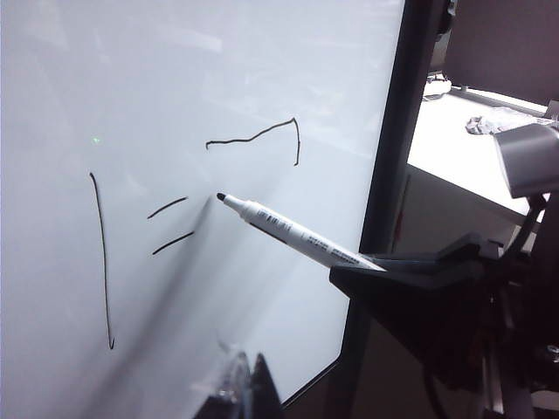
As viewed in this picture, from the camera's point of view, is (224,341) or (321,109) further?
(224,341)

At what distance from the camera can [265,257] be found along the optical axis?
340 mm

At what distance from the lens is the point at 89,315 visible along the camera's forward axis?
0.24 meters

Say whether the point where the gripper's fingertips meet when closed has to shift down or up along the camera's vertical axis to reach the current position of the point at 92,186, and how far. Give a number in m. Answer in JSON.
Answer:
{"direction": "up", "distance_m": 0.051}

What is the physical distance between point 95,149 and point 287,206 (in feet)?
0.54

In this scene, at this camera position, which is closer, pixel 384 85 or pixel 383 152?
pixel 384 85

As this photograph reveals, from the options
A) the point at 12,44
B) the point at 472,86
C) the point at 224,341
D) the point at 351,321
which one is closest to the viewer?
the point at 12,44

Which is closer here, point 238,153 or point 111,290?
point 111,290

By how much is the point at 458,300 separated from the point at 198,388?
250 millimetres

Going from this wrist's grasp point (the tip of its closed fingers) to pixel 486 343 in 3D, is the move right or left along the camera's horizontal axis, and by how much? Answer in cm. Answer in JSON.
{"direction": "right", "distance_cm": 9.8}

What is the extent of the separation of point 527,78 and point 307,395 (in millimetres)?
1283

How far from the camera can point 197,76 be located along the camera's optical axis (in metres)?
0.23

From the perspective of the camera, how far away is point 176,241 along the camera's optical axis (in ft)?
0.87

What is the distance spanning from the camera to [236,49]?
0.24 m

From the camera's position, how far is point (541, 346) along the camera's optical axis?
17.4 centimetres

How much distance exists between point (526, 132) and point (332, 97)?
0.533ft

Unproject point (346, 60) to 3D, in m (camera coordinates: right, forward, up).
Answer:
(0.046, 0.308, 0.116)

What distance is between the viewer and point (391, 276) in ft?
0.71

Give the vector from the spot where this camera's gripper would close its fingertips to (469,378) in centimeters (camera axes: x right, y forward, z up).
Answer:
(9.2, 8.7, -3.9)

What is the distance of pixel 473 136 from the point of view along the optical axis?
1.09 metres

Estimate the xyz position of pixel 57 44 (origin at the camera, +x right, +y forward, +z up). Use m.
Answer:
(-0.100, 0.174, 0.072)

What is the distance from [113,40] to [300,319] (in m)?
0.33

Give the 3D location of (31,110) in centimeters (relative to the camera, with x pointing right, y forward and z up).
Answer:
(-11.4, 17.7, 4.5)

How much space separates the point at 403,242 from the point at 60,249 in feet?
4.50

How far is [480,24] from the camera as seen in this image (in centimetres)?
140.8

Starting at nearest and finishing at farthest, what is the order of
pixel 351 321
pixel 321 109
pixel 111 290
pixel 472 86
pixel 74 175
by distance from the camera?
pixel 74 175, pixel 111 290, pixel 321 109, pixel 351 321, pixel 472 86

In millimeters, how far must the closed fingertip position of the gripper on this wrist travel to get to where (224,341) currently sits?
270
